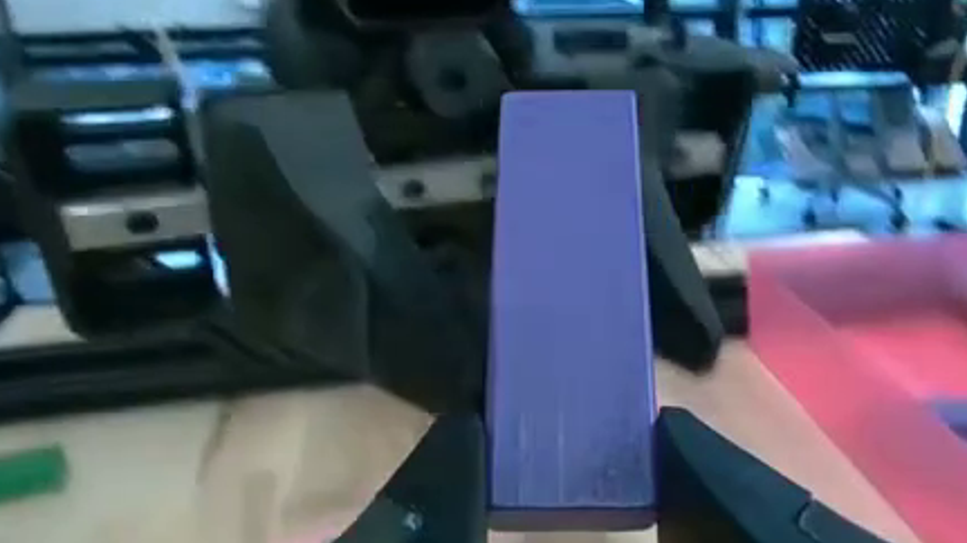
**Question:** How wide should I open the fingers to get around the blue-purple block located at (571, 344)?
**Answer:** 23mm

